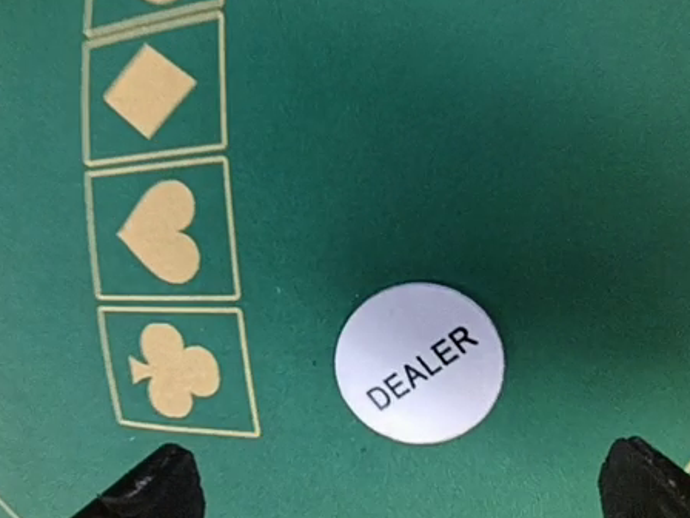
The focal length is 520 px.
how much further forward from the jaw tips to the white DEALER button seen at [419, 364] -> 1.9 inches.
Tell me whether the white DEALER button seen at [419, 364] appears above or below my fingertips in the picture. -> Above.
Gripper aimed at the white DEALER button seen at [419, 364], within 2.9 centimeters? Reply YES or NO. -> YES.
